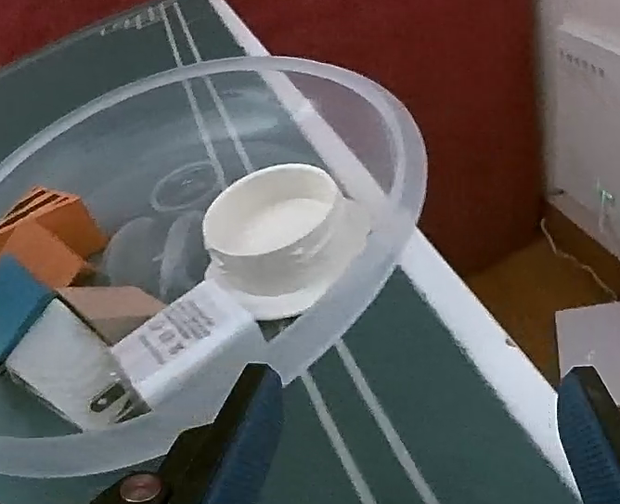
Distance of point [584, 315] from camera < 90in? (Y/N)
Y.
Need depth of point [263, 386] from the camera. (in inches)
Estimated at 4.2in.
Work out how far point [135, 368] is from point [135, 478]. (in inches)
Estimated: 3.6in.
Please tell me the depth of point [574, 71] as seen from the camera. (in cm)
Roughly 82.5cm from the viewpoint.
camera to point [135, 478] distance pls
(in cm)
About 8.1cm from the camera.
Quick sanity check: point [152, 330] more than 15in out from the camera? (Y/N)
N.
